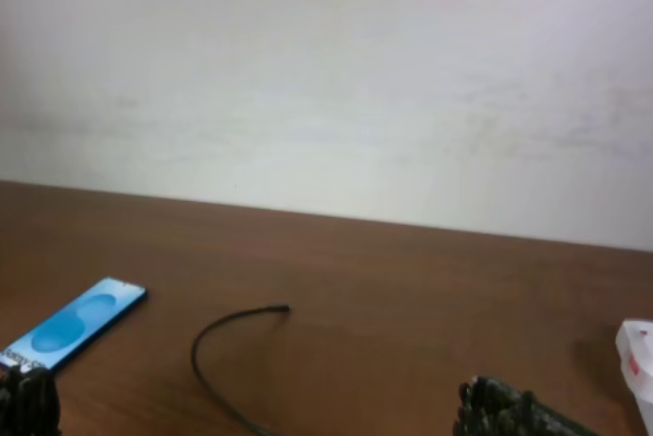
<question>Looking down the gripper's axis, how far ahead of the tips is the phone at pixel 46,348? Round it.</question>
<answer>11 inches.</answer>
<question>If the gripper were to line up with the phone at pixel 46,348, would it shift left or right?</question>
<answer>Left.</answer>
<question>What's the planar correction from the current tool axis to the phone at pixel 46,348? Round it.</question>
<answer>9 inches to the left and 8 inches down.</answer>
